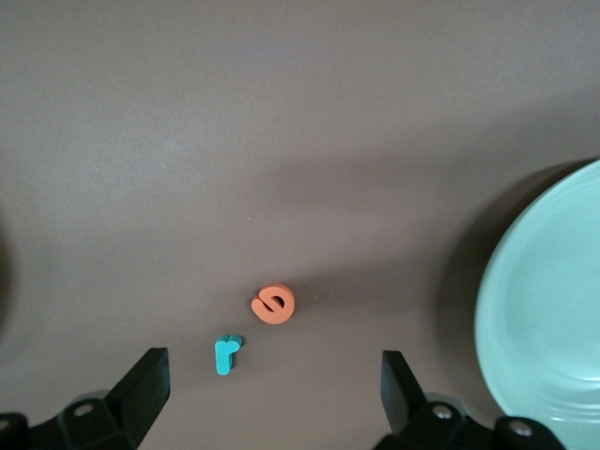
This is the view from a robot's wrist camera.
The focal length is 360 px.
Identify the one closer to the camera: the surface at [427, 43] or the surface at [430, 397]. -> the surface at [427, 43]
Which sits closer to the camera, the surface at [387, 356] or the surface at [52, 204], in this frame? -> the surface at [387, 356]
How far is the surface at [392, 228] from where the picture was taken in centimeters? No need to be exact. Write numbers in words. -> twenty-three centimetres
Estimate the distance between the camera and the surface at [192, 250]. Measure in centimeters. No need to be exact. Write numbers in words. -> twenty-three centimetres
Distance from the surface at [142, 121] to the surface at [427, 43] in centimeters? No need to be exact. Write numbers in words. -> seventeen centimetres
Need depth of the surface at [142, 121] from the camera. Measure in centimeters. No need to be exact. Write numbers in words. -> twenty-two centimetres
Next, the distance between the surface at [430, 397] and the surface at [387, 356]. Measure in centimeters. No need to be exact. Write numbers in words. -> fourteen centimetres
